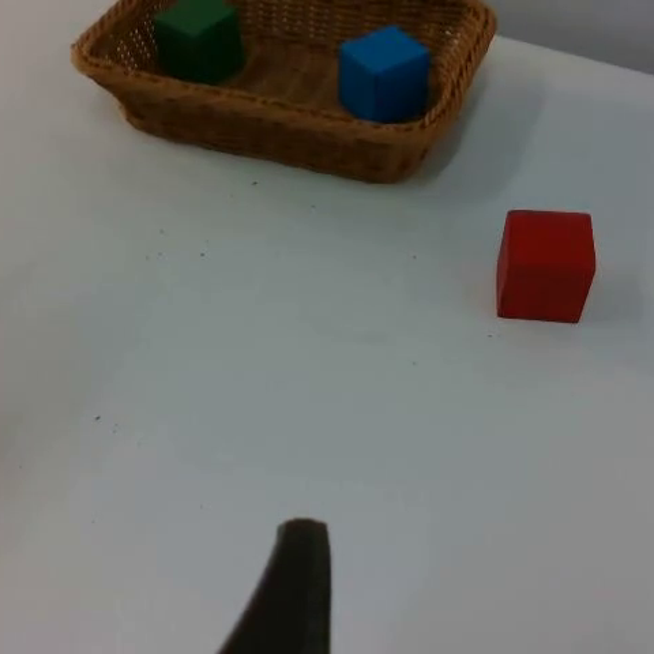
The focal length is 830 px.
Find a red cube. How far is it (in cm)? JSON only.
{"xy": [547, 266], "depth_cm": 48.7}
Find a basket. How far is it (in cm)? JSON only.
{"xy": [275, 130], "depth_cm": 60.0}
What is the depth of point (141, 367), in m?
0.513
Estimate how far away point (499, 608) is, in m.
0.404
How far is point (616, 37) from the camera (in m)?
0.721
